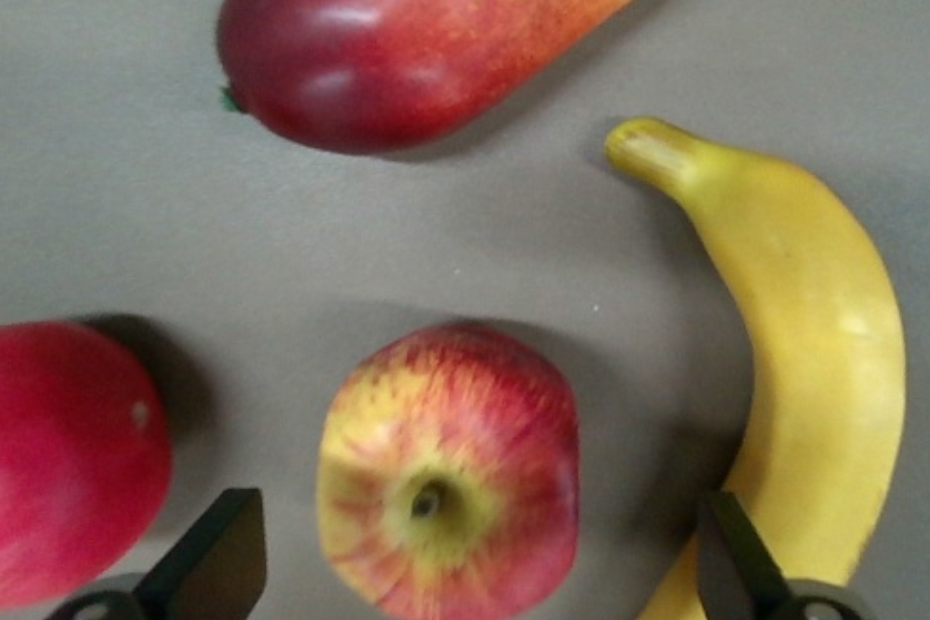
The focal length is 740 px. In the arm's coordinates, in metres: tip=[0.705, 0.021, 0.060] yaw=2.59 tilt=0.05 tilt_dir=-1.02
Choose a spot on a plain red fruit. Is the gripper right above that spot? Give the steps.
Plain red fruit: at (18, 463)
Spot straight below the gripper: (482, 526)
Gap right in the picture ≈ -0.110 m
Gap up in the picture ≈ 0.015 m
Picture right, in the arm's axes = (cos(yaw), sin(yaw)) = (cos(2.59), sin(2.59)) = (-0.852, 0.524)
Picture up, in the arm's axes = (-sin(yaw), cos(yaw)) = (-0.524, -0.852)
Move = gap right × picture right + gap up × picture up = -0.110 × (-0.852, 0.524) + 0.015 × (-0.524, -0.852) = (0.086, -0.070) m
Target = tip + move = (0.705, 0.021) + (0.086, -0.070) = (0.791, -0.049) m
Length of the move = √(0.086² + (-0.070)²) = 0.111 m
Lined up (within 0.02 m)? 0.111 ≥ 0.02, so no
